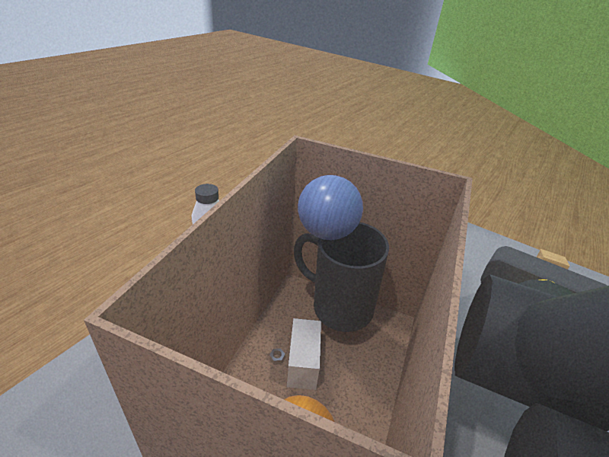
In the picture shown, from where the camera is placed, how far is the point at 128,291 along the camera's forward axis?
0.237 m

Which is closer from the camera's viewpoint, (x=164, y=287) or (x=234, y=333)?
(x=164, y=287)

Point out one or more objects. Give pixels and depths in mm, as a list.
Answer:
- block [304, 354]: 411 mm
- nut [277, 353]: 453 mm
- ball [330, 207]: 357 mm
- mug [343, 283]: 387 mm

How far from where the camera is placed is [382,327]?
19.64 inches

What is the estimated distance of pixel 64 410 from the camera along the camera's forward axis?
388mm

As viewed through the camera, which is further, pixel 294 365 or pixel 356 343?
pixel 356 343

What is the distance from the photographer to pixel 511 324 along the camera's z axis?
0.899 feet

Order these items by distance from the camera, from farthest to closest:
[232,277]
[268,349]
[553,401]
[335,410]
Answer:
1. [268,349]
2. [335,410]
3. [232,277]
4. [553,401]

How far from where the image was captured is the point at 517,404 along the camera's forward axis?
1.412 feet

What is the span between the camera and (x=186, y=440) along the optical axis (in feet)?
0.849

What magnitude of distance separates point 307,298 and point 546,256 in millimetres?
309

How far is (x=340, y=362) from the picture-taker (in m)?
0.453

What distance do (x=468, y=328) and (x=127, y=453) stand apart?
0.339m

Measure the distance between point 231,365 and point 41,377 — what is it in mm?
205

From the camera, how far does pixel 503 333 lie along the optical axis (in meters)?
0.273

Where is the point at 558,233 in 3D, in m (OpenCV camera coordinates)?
(1.399, 0.027, 2.082)

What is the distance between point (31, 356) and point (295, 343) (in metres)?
1.281

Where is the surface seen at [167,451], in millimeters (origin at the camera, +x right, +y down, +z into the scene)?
(-105, 170, 289)
